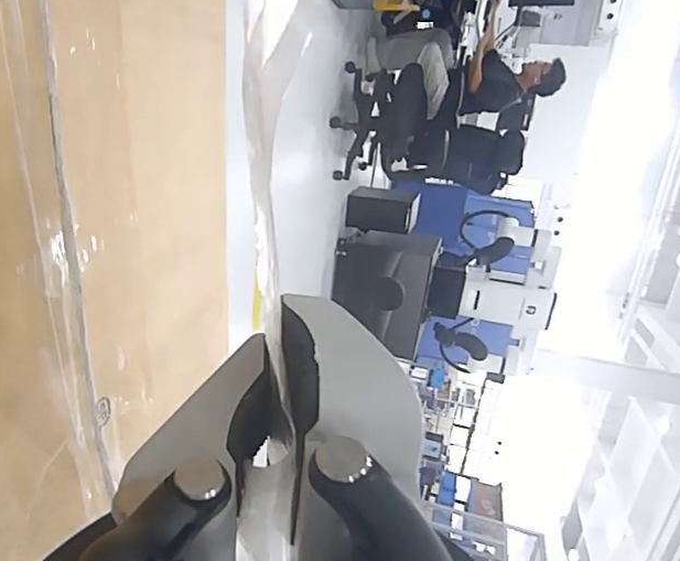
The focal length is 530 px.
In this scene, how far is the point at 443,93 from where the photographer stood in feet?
11.712

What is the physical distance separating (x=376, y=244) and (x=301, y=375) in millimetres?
4092

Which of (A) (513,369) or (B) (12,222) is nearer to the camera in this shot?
(B) (12,222)

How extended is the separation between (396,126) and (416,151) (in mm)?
241

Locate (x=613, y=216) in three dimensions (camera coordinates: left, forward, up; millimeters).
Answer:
(-3027, 6249, 713)

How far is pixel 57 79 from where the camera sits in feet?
0.490

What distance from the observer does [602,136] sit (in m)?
6.034

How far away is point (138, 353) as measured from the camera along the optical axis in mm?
206

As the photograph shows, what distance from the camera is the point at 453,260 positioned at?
429.3cm

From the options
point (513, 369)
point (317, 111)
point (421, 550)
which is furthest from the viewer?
point (513, 369)

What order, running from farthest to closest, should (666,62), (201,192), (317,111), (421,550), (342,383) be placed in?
(666,62) > (317,111) > (201,192) > (342,383) > (421,550)

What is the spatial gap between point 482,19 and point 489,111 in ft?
2.247

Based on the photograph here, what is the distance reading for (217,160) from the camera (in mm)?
249

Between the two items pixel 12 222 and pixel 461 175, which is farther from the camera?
pixel 461 175

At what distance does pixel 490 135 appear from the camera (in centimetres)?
369.8

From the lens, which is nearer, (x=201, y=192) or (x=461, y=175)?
(x=201, y=192)

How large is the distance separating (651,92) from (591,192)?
115.1cm

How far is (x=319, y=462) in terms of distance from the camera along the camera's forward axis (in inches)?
3.20

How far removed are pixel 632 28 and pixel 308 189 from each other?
4520 millimetres

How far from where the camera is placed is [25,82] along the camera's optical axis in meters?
0.138

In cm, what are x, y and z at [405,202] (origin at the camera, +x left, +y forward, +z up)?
(-46.4, 417.5, 59.5)

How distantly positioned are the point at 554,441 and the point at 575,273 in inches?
77.38

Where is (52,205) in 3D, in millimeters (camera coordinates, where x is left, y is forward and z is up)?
(88, 153, 23)
